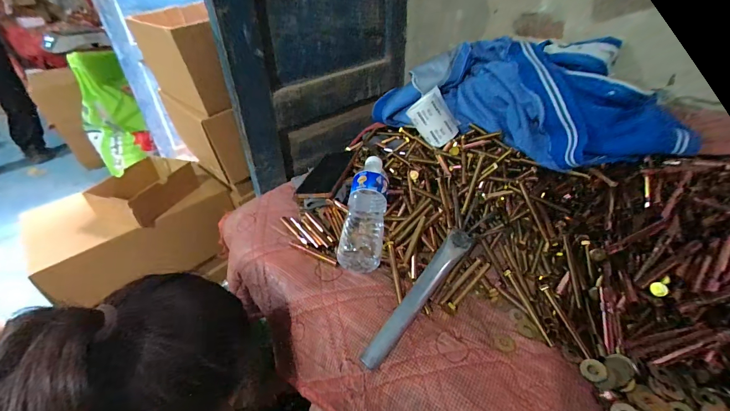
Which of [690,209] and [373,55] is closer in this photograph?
[690,209]

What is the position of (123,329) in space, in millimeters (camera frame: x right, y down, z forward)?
(-220, 113, 287)

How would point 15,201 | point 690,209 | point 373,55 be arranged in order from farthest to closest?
point 15,201, point 373,55, point 690,209

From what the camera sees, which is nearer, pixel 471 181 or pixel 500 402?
pixel 500 402

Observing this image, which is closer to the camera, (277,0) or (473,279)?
(473,279)

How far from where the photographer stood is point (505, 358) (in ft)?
1.202

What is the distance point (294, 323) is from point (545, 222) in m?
0.394

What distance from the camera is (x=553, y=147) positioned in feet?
1.586

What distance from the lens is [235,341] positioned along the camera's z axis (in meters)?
0.360

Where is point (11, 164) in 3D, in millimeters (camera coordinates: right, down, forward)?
(-1760, -206, 1574)

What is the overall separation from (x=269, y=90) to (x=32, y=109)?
5.462 feet

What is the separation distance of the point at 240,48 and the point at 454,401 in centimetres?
63.6

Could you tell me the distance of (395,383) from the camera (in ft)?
1.172

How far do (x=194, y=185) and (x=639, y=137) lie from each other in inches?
33.96

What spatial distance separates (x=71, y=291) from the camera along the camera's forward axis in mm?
601

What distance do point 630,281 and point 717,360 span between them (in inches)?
4.00

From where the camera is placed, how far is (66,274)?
0.592 metres

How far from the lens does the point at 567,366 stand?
358 mm

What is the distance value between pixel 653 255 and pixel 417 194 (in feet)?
1.040

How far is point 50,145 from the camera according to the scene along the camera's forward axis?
159.6cm

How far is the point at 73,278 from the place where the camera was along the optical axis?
0.600 m

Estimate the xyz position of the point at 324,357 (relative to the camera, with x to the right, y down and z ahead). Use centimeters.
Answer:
(-5.2, 19.3, 40.0)

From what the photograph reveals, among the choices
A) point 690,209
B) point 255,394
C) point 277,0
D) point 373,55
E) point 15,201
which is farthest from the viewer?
point 15,201
